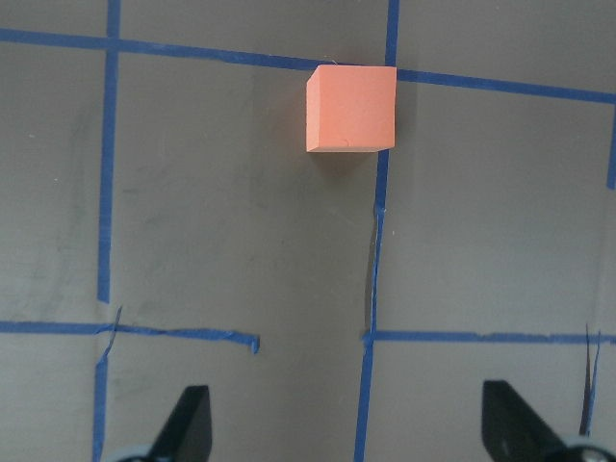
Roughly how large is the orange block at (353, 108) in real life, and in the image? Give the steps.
True size: about 7.1 cm
Opposite edges: (307, 107), (394, 110)
Size in the image = sqrt((394 - 307)^2 + (110 - 107)^2) = 87 px
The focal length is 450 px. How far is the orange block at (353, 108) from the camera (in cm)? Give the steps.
Depth = focal length * true size / size in the image = 450 * 7.1 / 87 = 36.7 cm
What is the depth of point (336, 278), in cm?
40.9
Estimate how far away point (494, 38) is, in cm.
40.7
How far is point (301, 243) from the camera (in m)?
0.402
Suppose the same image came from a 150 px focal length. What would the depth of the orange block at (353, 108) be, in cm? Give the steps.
Depth = focal length * true size / size in the image = 150 * 7.1 / 87 = 12.2 cm
